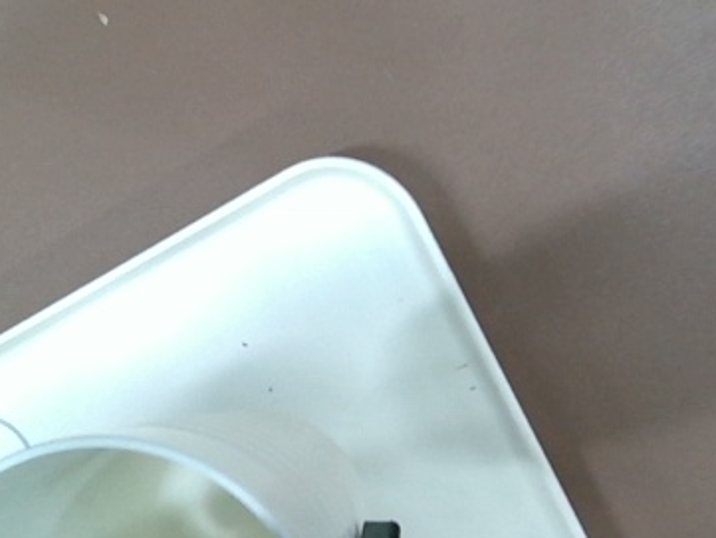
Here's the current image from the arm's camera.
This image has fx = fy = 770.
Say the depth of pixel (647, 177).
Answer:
24.0 cm
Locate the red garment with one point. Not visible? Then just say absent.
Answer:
absent
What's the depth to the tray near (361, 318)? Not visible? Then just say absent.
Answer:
26.6 cm
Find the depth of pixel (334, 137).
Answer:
26.4 cm
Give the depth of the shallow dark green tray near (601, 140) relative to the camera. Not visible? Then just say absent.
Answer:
absent
